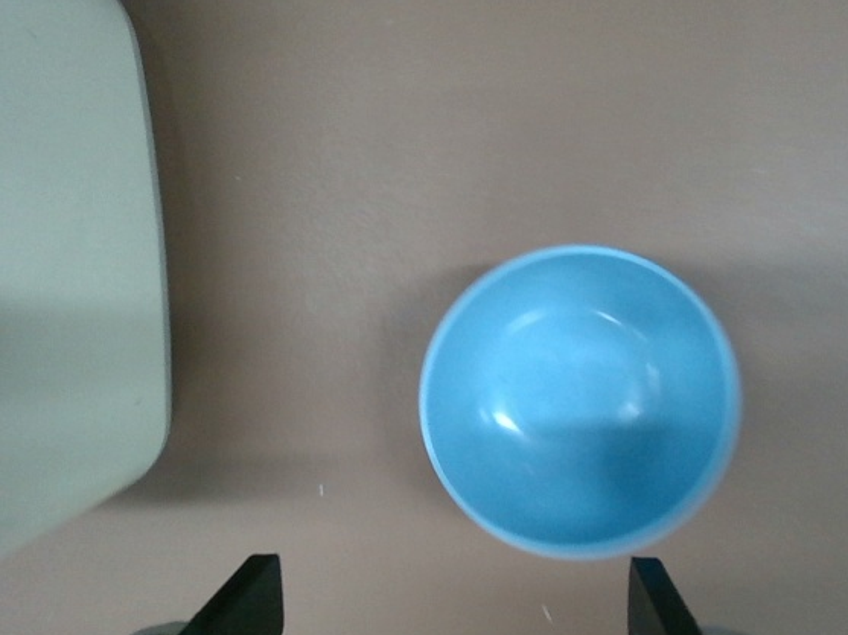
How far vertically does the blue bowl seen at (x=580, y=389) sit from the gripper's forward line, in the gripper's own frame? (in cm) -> up by 4.2
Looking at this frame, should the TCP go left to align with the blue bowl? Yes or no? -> no
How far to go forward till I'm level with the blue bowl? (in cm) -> 12.6
